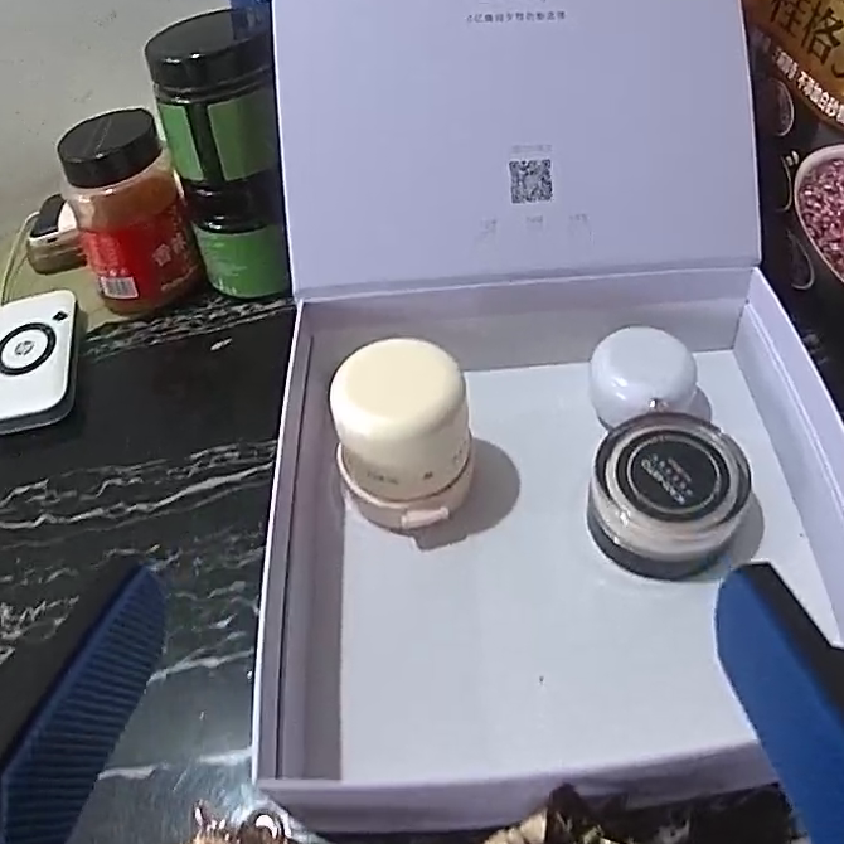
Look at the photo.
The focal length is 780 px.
1. Can the hand, opened 3 cm, get around the cream round jar @ (394,396)? True or false?
False.
2. The cream round jar @ (394,396) is how far from the camera? Report lengths in centimetres.
29.3 cm.
3. Whats the length of the cream round jar @ (394,396)
Report lengths in centimetres.
7.8 cm.
4. Estimate, in the real 3D scene, the distance from the red-labelled jar @ (122,185) to the cream round jar @ (394,396). Report lengths in centimetres.
21.2 cm.
5. What depth does the camera see the red-labelled jar @ (122,185) at? Report lengths in centimetres.
39.0 cm.
